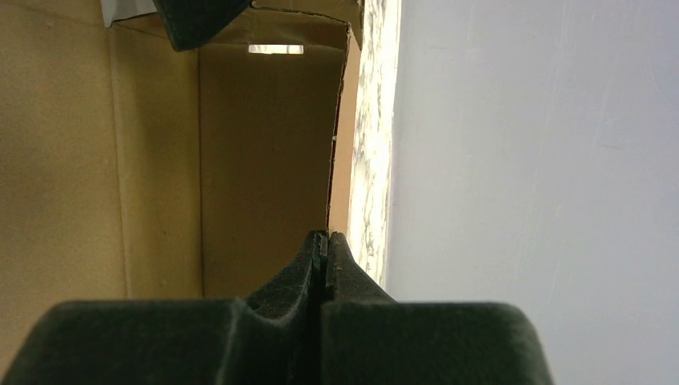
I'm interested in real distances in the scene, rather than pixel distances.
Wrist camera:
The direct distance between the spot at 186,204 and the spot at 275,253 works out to 5.6 cm.
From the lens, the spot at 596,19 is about 46.3 cm away.
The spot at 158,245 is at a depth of 17.8 cm.
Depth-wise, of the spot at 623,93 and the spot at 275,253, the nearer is the spot at 275,253.
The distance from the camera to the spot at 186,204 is 19.2 cm.
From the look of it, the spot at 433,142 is 60.7 cm from the camera.
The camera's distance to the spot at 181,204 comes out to 18.8 cm.
